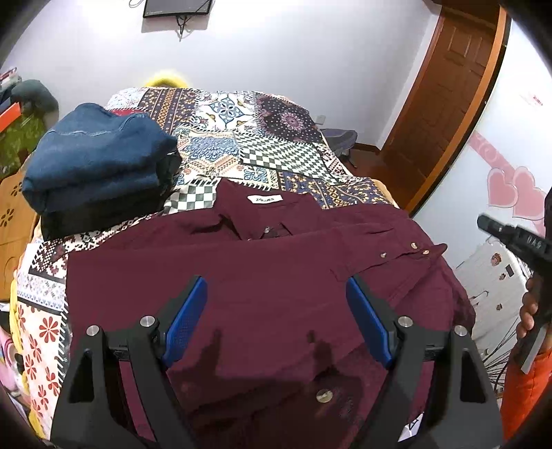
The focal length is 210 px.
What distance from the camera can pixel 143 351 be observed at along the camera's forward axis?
0.051 metres

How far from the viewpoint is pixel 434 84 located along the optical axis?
122.5 cm

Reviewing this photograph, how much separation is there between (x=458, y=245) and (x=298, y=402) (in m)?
1.308

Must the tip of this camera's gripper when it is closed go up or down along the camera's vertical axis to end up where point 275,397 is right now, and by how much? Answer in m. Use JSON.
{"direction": "down", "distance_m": 0.104}

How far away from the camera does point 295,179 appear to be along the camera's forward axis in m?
0.461

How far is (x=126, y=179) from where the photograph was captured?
8.94 inches

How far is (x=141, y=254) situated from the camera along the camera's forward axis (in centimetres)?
22.9

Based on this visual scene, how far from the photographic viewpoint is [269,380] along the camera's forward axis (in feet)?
0.470

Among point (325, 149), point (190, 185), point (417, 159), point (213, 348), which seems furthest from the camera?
point (417, 159)

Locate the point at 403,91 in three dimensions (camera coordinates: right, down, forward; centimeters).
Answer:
(129.7, -134.9, 157.0)

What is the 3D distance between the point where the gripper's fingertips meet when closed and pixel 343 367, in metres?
0.113

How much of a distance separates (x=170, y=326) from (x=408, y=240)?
359 millimetres

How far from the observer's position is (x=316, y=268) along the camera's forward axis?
26.8cm

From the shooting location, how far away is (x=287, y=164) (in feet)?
1.590

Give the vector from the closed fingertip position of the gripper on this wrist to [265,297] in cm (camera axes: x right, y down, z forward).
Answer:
(-1.3, 5.2, 10.5)

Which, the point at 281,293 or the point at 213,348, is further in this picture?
the point at 281,293

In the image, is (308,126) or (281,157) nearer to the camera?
(281,157)

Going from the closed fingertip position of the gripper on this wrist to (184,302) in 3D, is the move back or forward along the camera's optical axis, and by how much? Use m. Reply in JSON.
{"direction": "back", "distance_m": 0.047}

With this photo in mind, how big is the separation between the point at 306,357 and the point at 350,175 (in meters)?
0.561

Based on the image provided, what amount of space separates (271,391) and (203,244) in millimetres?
198

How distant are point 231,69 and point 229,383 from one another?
1.542m

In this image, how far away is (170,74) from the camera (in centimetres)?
98.5

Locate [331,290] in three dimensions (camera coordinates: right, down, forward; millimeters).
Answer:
(67, 85, 249)

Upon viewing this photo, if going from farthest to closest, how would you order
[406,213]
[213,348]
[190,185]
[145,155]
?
[406,213]
[190,185]
[145,155]
[213,348]

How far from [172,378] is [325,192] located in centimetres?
44.9

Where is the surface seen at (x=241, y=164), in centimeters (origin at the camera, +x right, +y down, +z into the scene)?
(-7.1, -11.7, 41.2)
